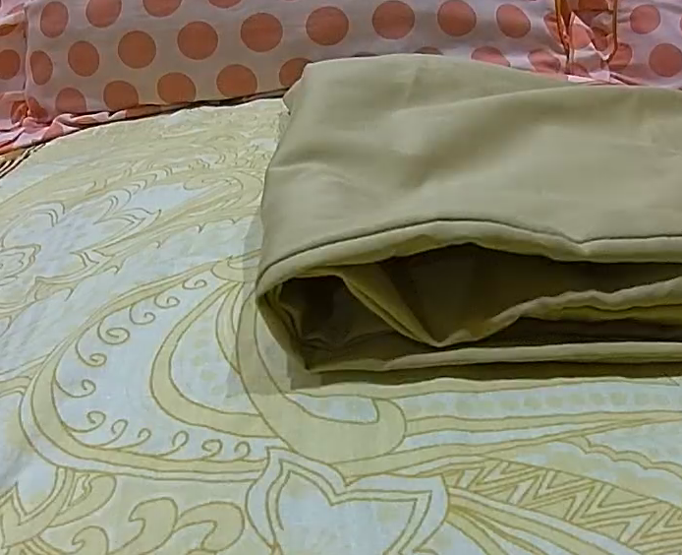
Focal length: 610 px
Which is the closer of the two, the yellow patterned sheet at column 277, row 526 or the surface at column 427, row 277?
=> the yellow patterned sheet at column 277, row 526
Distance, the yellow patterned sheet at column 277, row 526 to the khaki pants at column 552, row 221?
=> 10 centimetres
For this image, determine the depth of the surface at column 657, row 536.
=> 11 centimetres
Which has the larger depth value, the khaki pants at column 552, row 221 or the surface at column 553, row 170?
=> the surface at column 553, row 170
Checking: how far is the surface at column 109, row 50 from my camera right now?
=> 39 centimetres
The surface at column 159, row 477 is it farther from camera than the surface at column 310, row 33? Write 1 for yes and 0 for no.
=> 0
